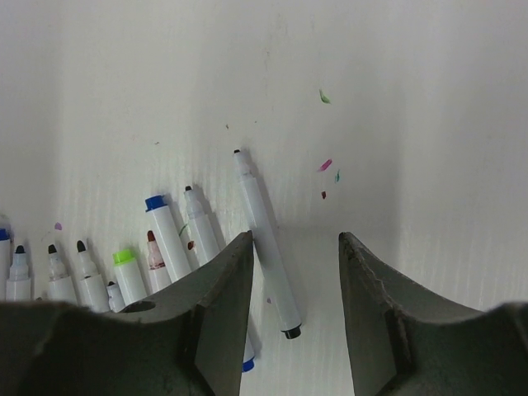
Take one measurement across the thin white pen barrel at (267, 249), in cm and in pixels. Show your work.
Actual size ≈ 6.9 cm
Edges: (246, 176), (291, 328)
Size in pixels = √((291 − 246)² + (328 − 176)²) = 159 px
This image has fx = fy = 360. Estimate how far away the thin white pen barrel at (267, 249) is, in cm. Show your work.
Depth = focal length × actual size ÷ size in pixels = 360 × 6.9 ÷ 159 = 15.6 cm
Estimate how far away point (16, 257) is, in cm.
16.9
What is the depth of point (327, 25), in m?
0.152
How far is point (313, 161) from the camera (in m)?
0.156
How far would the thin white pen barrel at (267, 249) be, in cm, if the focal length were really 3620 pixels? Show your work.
Depth = focal length × actual size ÷ size in pixels = 3620 × 6.9 ÷ 159 = 157.1 cm
